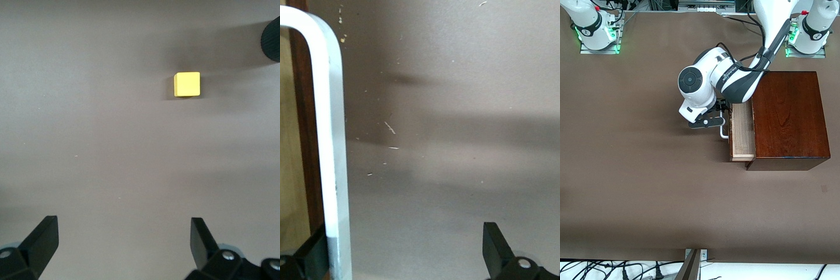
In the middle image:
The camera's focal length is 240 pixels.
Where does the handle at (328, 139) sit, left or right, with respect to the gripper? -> Left
